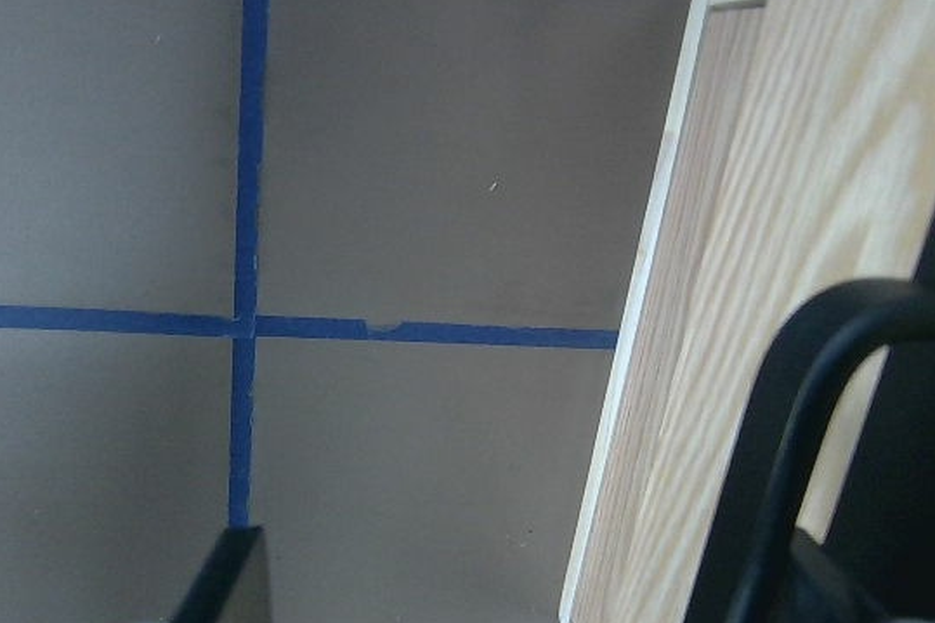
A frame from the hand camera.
Tell me the distance between the camera and the handle at (x=784, y=459). A rough figure will do.
The photo places the handle at (x=784, y=459) at a depth of 12 centimetres.

How much should the hand move in the plane perpendicular to the gripper's axis to point right at the handle at (x=784, y=459)? A rough figure will do.
The planar move that aligns the end effector with the handle at (x=784, y=459) is 4 centimetres to the right and 3 centimetres up.

